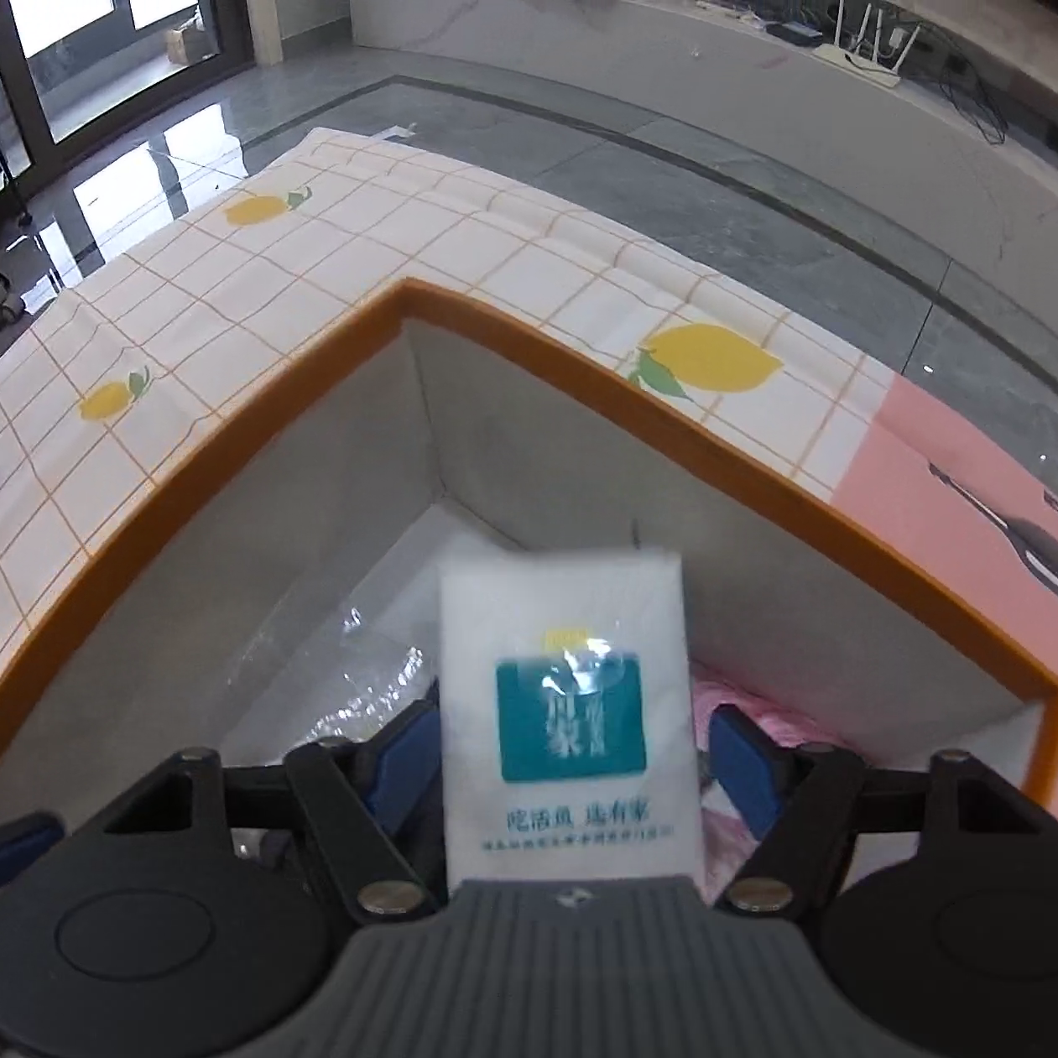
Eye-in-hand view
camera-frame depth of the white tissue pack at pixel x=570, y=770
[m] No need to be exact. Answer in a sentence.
The camera sees the white tissue pack at pixel x=570, y=770 at a depth of 0.12 meters.
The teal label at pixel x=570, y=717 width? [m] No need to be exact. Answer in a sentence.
For the teal label at pixel x=570, y=717, the width is 0.03 meters.
